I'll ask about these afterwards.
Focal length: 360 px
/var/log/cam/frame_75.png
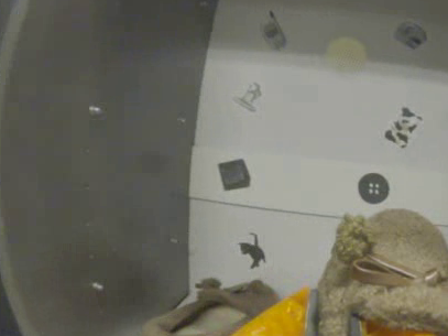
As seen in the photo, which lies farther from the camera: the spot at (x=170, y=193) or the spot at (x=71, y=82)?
spot at (x=170, y=193)
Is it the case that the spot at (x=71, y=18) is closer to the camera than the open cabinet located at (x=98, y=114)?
yes
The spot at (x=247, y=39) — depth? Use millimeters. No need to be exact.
415
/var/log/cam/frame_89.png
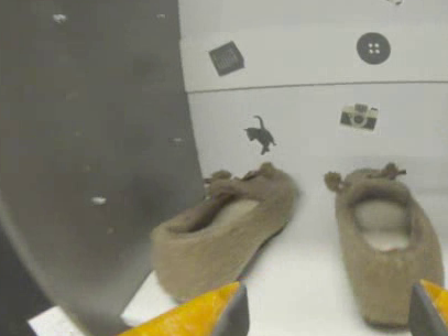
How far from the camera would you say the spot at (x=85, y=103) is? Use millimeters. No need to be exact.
281
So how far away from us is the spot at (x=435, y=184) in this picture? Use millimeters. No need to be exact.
394
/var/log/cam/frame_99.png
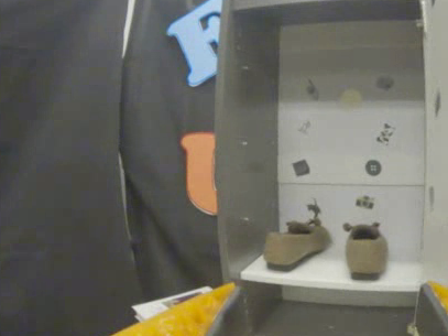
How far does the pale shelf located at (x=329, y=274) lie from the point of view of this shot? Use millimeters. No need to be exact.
619
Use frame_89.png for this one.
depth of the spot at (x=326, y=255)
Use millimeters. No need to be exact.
303
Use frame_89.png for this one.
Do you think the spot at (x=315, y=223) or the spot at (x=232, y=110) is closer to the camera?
spot at (x=315, y=223)
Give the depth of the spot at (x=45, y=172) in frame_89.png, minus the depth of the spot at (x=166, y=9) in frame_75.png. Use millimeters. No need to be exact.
-95
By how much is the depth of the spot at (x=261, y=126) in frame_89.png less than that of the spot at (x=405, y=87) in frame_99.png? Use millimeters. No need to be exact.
277
